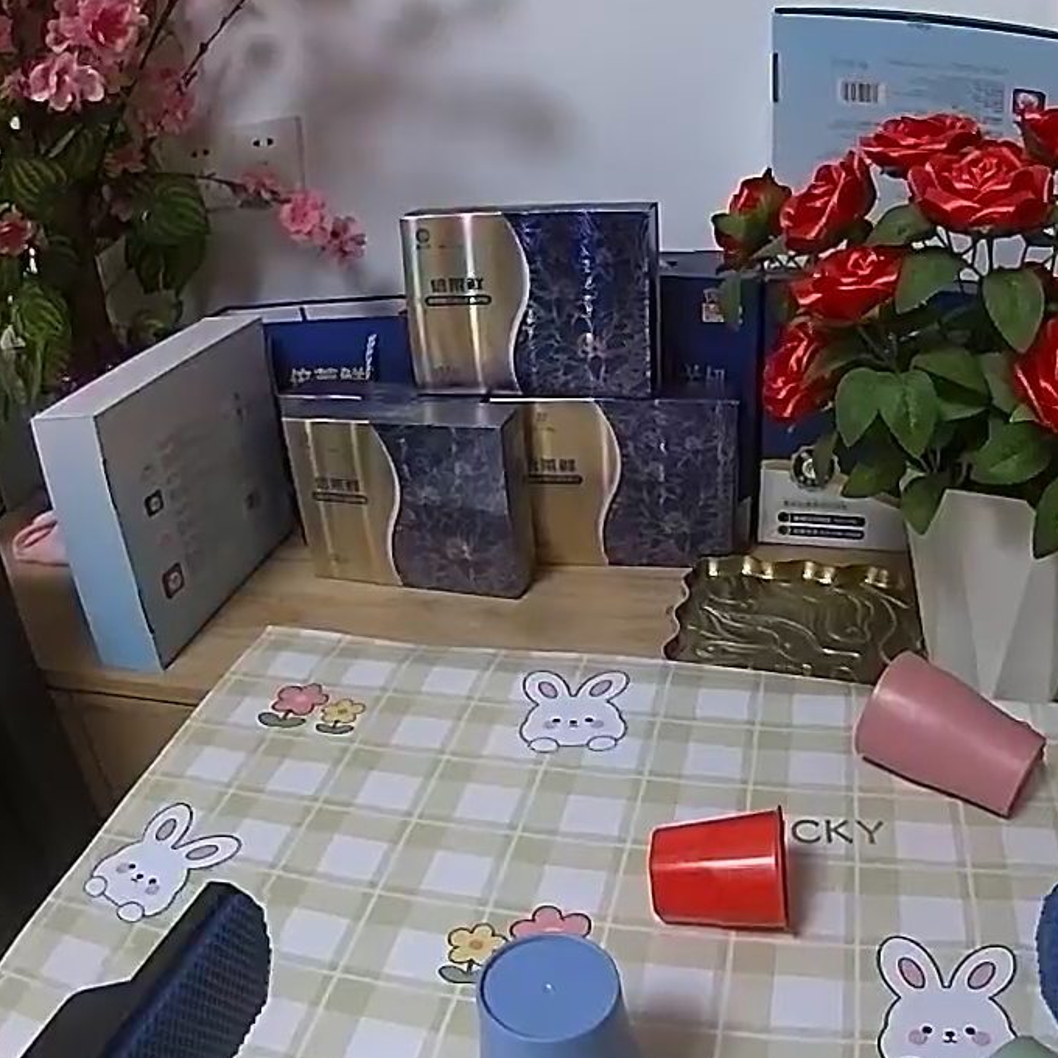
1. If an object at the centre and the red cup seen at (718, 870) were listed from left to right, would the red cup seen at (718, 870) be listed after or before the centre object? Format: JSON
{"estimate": "after"}
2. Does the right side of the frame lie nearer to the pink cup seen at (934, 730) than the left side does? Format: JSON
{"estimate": "yes"}
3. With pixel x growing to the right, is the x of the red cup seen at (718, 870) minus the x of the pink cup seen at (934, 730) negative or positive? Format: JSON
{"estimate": "negative"}
